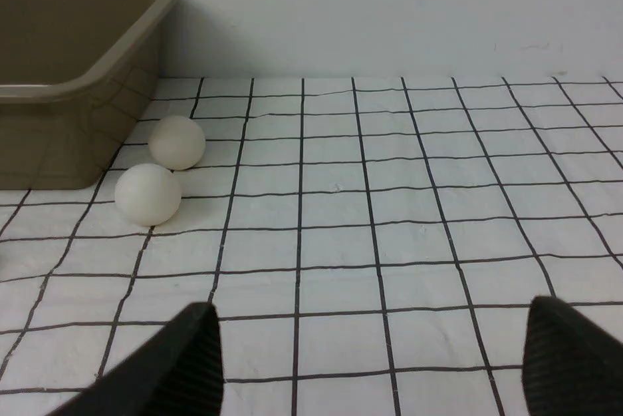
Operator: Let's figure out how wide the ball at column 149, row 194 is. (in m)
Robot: 0.039 meters
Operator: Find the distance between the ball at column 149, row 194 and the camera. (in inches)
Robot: 14.8 inches
